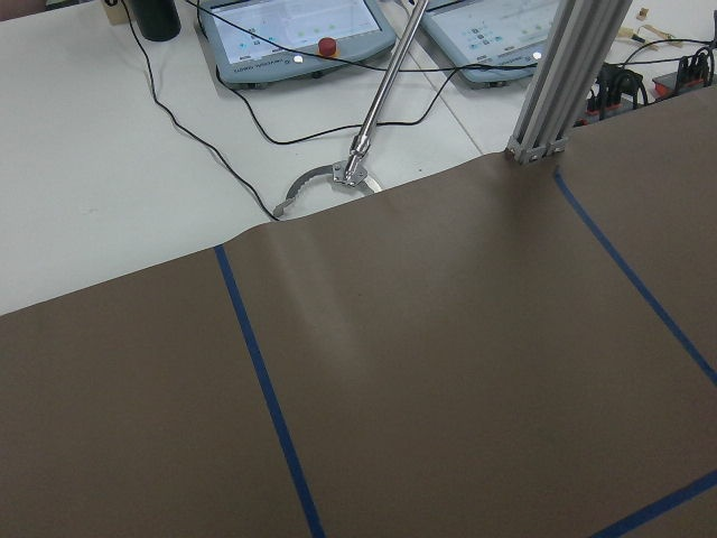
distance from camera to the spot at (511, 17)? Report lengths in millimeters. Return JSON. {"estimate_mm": 903}
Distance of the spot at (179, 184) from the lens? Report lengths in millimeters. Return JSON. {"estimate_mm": 745}
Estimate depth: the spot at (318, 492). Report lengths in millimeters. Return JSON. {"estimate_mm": 443}
